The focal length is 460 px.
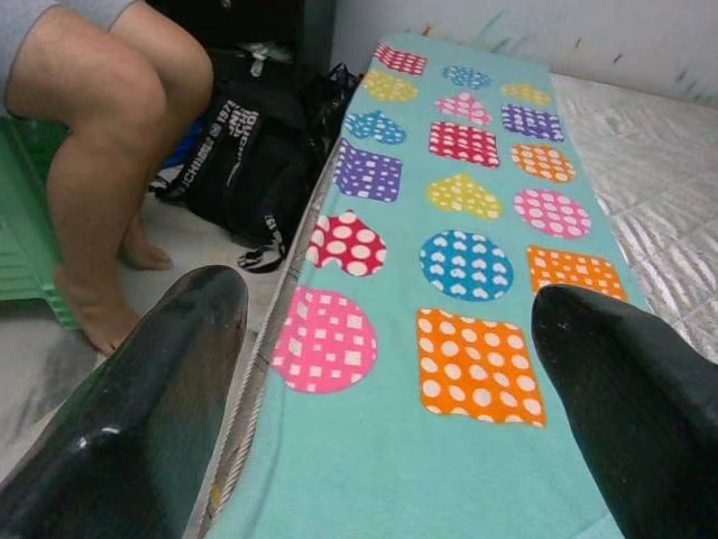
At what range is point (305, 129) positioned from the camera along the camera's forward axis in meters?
1.071

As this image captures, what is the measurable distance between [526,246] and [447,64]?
2.207 feet

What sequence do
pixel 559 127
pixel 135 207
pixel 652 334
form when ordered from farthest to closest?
pixel 559 127 → pixel 135 207 → pixel 652 334

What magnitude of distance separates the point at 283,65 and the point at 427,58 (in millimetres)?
370

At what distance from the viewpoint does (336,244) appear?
617 mm

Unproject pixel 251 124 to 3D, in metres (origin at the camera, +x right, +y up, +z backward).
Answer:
(-0.262, 0.341, -1.065)

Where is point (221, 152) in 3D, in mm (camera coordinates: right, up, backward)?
(-346, 287, -1109)

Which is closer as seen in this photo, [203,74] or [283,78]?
[203,74]

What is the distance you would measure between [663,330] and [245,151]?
1.104m

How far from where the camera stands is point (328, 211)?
0.661m

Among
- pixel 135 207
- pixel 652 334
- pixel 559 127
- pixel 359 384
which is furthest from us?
pixel 559 127

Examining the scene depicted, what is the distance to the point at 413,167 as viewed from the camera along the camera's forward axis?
79.0cm

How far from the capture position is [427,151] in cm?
83.7

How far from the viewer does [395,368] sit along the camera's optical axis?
485mm

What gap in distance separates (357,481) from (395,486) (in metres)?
0.034

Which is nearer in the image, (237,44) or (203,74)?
(203,74)

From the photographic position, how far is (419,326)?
0.533m

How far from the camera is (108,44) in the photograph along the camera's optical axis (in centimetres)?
57.1

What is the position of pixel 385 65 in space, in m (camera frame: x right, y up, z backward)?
(0.052, 0.478, -1.064)

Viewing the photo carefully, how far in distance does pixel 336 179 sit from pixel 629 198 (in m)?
0.550

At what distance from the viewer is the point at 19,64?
1.718 feet

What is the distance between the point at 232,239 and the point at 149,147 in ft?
1.838
